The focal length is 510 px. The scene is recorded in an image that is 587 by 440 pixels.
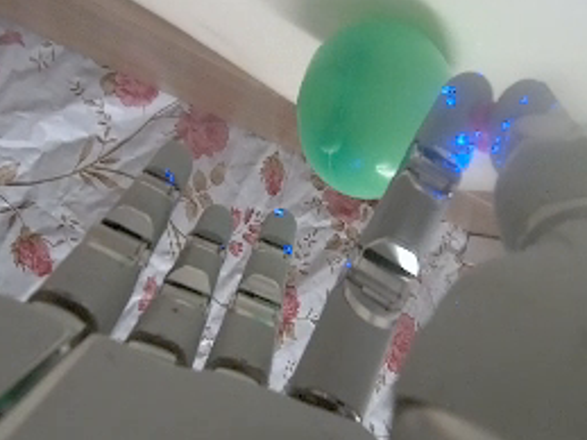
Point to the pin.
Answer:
(368,105)

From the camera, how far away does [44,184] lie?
503 mm

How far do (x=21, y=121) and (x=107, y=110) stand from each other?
0.270 ft

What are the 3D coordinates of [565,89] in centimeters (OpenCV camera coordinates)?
(12.3, -5.4, 24.0)

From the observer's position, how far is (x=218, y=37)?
30.6 cm

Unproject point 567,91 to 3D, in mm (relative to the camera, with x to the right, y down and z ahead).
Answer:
(125, -53, 241)

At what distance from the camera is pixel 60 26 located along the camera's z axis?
0.443 metres

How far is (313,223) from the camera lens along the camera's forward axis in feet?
2.121

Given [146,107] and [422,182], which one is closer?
[422,182]

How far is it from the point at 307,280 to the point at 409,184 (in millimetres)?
520

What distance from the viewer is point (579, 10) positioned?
0.184 metres

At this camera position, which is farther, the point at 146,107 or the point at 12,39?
the point at 146,107

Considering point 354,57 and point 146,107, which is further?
point 146,107

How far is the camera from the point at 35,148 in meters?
0.496

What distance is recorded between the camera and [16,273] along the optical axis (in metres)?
0.493

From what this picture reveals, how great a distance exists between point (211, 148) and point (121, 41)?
0.168m

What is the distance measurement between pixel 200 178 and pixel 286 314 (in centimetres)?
18.6

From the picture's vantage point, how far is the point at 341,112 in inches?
8.36
